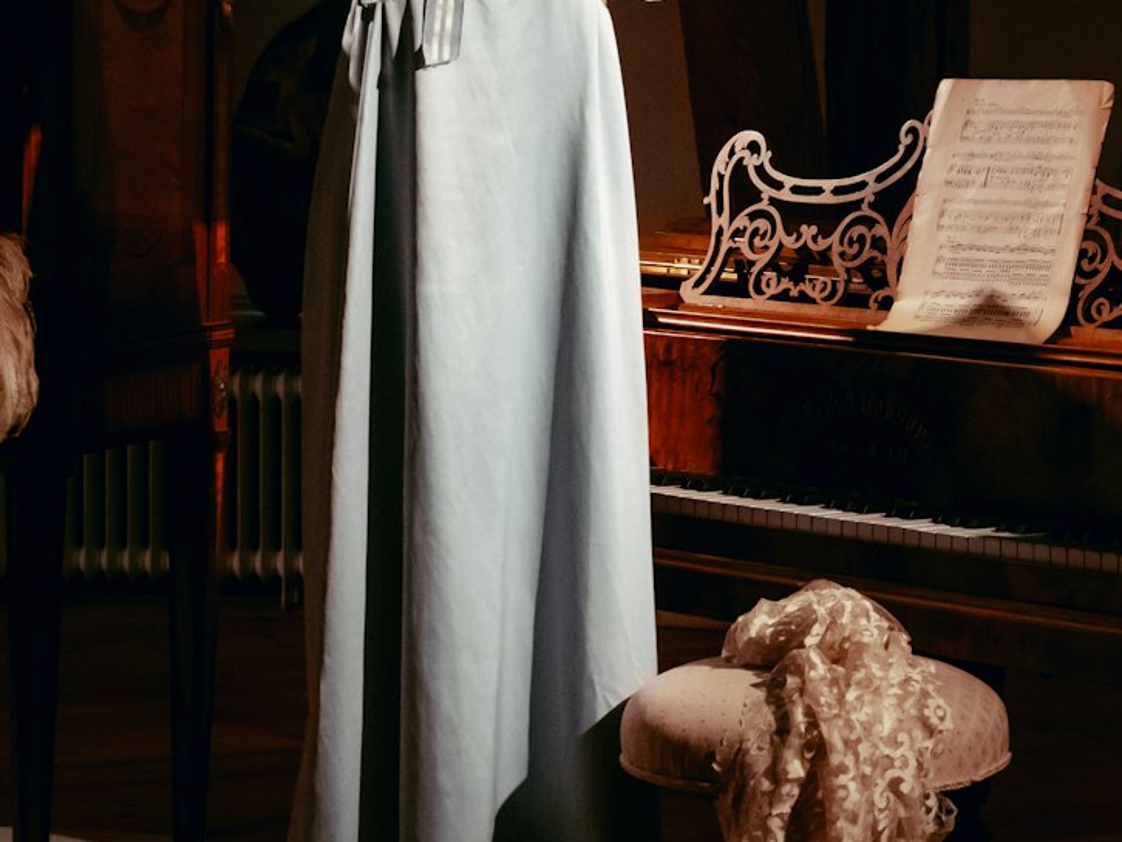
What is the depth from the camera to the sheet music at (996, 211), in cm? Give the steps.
Edge pixels: (1026, 80), (969, 338)
Real size across the line of sight ≈ 31.4 cm
Apparent size = √((1026 - 969)² + (338 - 80)²) = 264 px
Focal length ≈ 2890 px
Depth = focal length · real size / apparent size = 2890 · 31.4 / 264 = 343.7 cm
